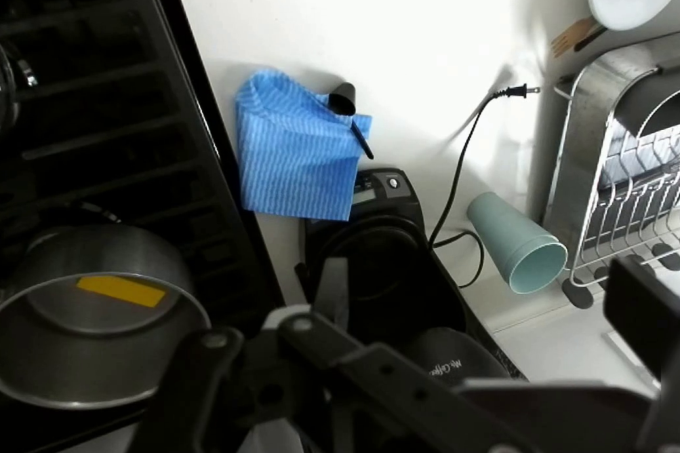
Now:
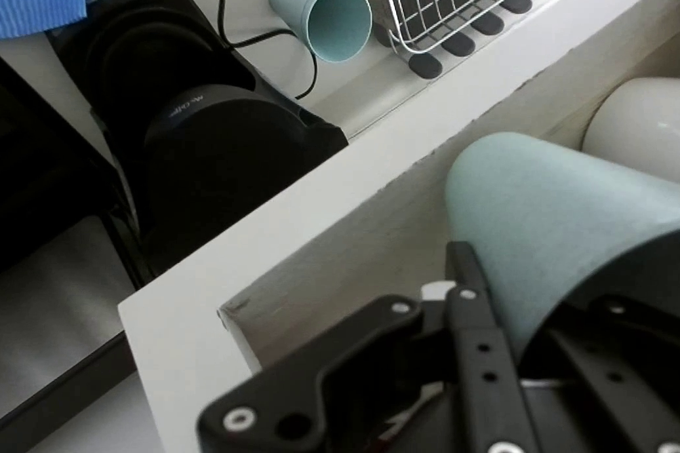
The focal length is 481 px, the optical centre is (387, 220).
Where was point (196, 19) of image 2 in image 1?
[418, 228]
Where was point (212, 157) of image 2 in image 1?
hidden
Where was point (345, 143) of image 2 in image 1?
hidden
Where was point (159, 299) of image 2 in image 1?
out of view
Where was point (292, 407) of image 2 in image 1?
on the gripper
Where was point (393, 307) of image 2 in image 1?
on the gripper
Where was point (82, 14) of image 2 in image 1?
[345, 218]
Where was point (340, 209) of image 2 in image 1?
out of view
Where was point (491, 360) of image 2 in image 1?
on the gripper
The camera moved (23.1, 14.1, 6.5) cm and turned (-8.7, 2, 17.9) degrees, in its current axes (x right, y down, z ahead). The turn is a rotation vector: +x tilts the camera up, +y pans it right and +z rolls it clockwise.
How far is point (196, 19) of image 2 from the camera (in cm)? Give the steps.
Same point in image 1: (418, 228)
Lens distortion: small
Without the rotation = (418, 228) rotated by (8.7, -2, -17.9) degrees = (391, 148)
Parallax in x = 391 - 196 = 195 px
Pixels from centre = 391 - 387 = 4 px
Depth = (focal length × move right - pixels from centre × move ahead) / parallax = (481 × 23.1 - 4 × 6.5) / 195 = (11111.1 - 26) / 195 = 11085.1 / 195 = 56.8 cm
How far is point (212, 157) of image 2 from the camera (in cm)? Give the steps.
Same point in image 1: hidden, so can't triangulate
Depth ≈ 39.2 cm
